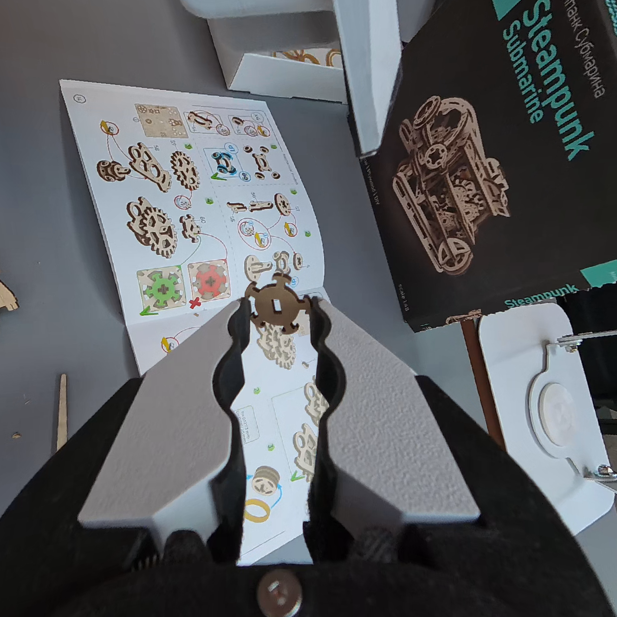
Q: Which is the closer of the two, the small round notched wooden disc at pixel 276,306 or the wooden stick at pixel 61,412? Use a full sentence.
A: The small round notched wooden disc at pixel 276,306 and the wooden stick at pixel 61,412 differ in depth, and the closer of them is the small round notched wooden disc.
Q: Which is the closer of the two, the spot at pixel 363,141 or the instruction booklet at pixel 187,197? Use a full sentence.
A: The spot at pixel 363,141 and the instruction booklet at pixel 187,197 differ in depth, and the closer of them is the spot at pixel 363,141.
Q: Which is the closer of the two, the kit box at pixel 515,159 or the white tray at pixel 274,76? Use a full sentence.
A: The kit box at pixel 515,159 and the white tray at pixel 274,76 differ in depth, and the closer of them is the kit box.
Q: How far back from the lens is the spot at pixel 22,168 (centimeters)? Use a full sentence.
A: In this image, the depth of the spot at pixel 22,168 is roughly 20 centimeters.
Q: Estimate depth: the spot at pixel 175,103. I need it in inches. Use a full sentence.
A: In this image, the depth of the spot at pixel 175,103 is roughly 10 inches.
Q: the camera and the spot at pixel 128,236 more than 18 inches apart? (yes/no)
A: no
